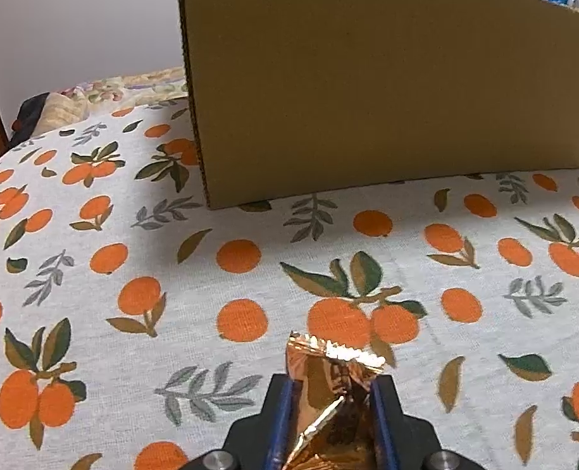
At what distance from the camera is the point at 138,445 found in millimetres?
112

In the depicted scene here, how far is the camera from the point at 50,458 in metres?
0.104

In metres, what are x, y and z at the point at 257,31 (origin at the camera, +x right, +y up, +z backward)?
(-0.015, 0.082, -0.141)

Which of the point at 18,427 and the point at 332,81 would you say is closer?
the point at 18,427

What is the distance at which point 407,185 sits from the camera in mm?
217

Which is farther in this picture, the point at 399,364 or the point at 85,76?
the point at 85,76

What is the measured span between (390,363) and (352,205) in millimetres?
93

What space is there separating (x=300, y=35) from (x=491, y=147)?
0.140 metres

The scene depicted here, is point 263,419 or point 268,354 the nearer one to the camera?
point 263,419

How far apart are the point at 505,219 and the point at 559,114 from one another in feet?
0.296

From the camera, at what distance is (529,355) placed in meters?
0.131

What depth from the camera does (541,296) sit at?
0.504 ft

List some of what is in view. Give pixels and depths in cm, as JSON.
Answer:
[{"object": "copper foil snack packet", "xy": [332, 410], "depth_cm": 10.3}, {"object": "brown cardboard box", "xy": [402, 81], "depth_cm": 17.1}]

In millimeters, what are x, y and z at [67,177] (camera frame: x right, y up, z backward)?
(-156, 44, -239)

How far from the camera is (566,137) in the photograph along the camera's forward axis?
218 millimetres

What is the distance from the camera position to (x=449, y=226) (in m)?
0.190

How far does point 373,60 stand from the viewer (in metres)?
0.160

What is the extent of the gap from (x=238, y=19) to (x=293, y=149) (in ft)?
0.232
